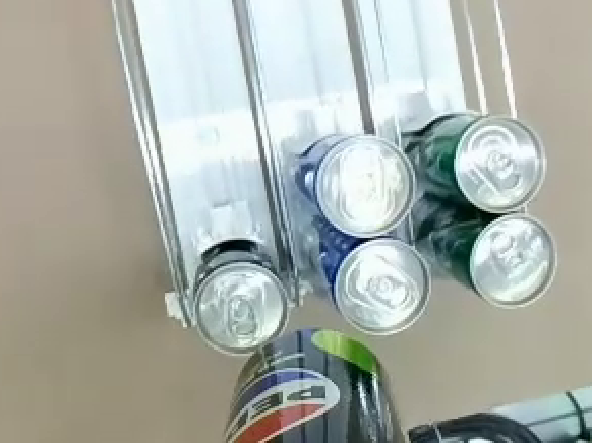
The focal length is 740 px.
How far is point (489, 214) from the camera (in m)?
0.389
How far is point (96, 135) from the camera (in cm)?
48.7
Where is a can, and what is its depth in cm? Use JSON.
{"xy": [354, 177], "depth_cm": 36.8}
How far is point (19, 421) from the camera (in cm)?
53.9
